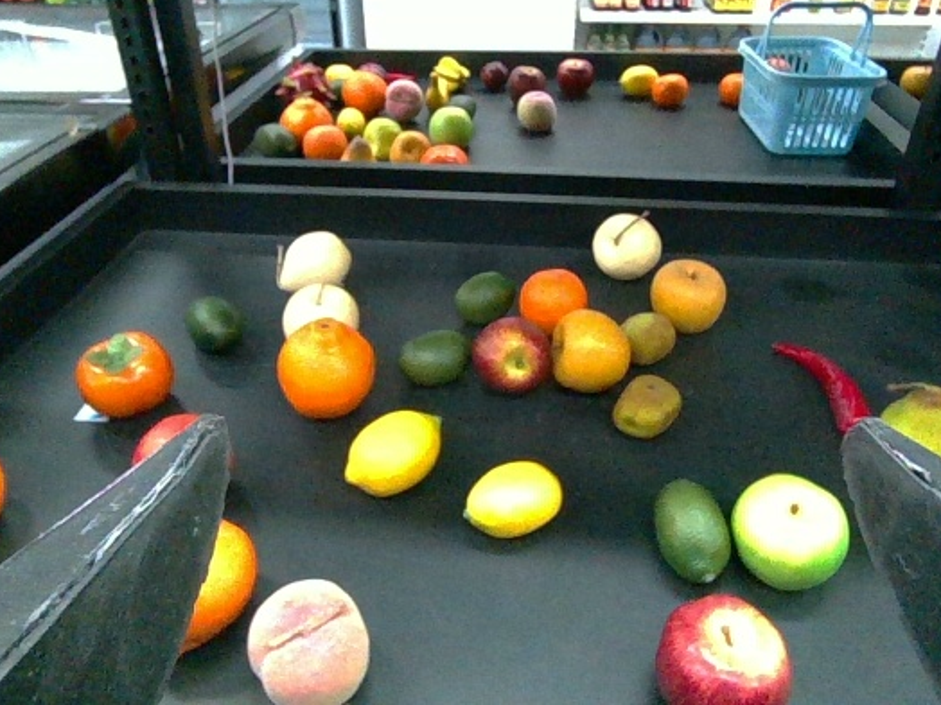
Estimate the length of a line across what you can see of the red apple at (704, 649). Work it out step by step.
Real size ≈ 7.7 cm
Edge pixels: (658, 649), (785, 649)
Apparent size = 785 - 658 = 127 px
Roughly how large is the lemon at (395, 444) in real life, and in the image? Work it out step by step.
Real size ≈ 7.7 cm
Edge pixels: (382, 496), (404, 409)
Apparent size = √((404 - 382)² + (496 - 409)²) = 90 px
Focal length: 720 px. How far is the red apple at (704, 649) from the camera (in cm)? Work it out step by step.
Distance = focal length × real size / apparent size = 720 × 7.7 / 127 = 43.7 cm
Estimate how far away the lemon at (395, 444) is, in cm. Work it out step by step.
Distance = focal length × real size / apparent size = 720 × 7.7 / 90 = 61.6 cm
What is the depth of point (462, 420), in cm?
71.5
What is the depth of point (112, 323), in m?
0.866
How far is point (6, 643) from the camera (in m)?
0.060
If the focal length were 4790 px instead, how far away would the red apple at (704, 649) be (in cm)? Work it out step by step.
Distance = focal length × real size / apparent size = 4790 × 7.7 / 127 = 290.4 cm
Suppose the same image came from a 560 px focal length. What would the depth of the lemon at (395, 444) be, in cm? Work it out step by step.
Distance = focal length × real size / apparent size = 560 × 7.7 / 90 = 47.9 cm
